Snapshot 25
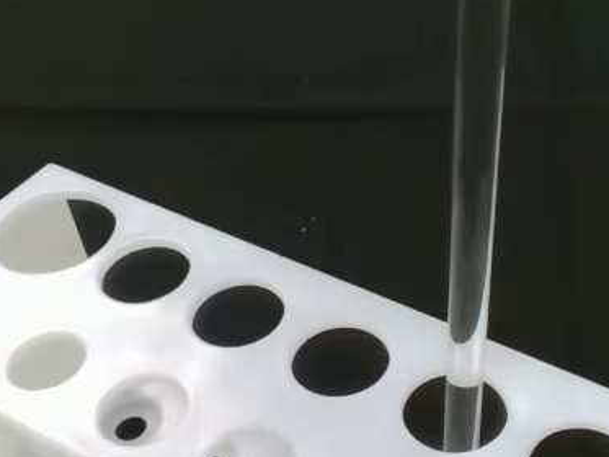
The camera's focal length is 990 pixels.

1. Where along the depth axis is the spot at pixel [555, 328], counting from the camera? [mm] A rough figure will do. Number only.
334
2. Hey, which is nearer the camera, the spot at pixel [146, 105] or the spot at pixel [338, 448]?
spot at pixel [338, 448]
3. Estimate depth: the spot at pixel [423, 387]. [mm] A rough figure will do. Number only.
213
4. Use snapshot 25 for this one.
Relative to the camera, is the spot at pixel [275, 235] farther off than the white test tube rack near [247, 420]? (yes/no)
yes
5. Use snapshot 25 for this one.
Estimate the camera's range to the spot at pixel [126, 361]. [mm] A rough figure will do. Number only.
224
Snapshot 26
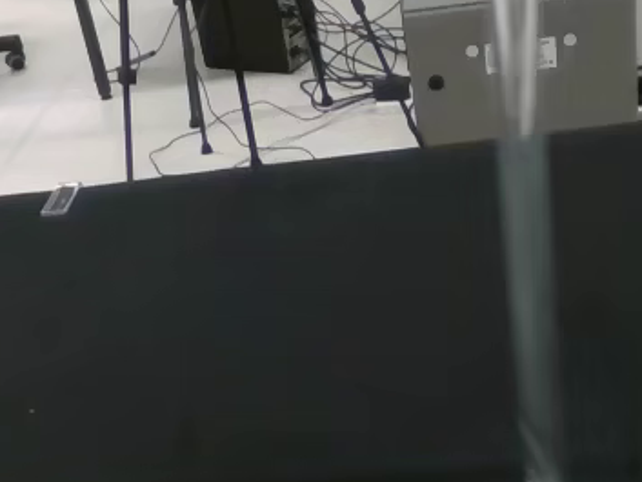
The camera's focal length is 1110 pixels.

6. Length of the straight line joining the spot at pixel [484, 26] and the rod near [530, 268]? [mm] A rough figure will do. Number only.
1599
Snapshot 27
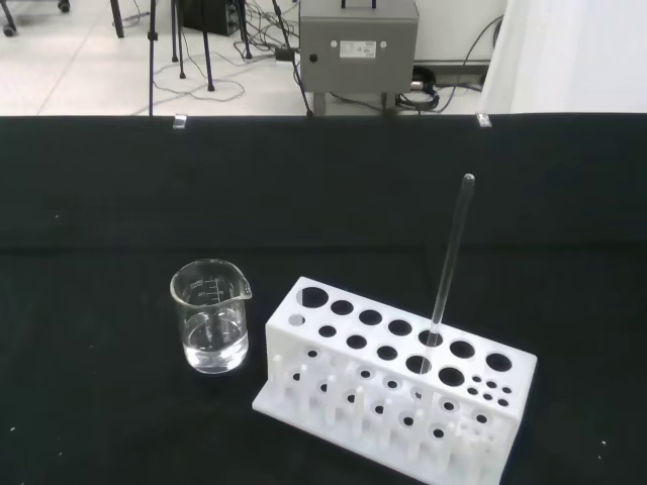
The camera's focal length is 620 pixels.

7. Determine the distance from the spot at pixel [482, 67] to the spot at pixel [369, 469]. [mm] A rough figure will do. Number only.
2479
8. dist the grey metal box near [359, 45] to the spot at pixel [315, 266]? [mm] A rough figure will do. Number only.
1801
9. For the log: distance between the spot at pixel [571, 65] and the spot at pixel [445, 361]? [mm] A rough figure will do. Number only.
1081
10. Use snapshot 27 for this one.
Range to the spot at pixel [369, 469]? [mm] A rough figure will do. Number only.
544
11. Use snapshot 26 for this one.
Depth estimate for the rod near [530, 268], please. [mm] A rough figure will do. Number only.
603
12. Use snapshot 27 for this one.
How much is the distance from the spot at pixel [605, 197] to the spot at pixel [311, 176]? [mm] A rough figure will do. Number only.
412
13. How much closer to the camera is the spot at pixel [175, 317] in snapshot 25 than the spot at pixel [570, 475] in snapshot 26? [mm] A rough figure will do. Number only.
242
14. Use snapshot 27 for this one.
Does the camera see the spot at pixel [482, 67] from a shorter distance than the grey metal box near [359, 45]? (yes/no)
no
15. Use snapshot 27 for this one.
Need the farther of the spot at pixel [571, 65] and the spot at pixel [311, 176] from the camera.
spot at pixel [571, 65]
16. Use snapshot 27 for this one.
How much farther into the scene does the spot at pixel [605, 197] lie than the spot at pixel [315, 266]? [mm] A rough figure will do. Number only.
122
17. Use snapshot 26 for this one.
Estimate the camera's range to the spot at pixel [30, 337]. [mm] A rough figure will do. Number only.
642
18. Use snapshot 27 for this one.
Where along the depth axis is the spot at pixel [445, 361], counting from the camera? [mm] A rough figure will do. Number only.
523
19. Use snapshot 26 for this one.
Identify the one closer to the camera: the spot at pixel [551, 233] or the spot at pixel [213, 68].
spot at pixel [551, 233]
